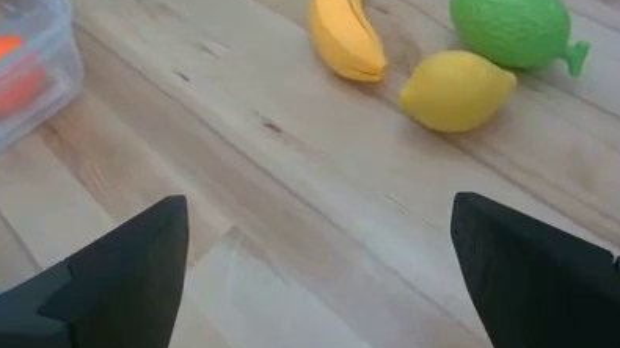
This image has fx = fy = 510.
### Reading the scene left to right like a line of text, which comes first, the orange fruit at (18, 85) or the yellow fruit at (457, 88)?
the orange fruit

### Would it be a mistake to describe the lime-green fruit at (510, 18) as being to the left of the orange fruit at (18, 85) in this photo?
yes

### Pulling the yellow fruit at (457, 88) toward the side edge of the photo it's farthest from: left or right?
left

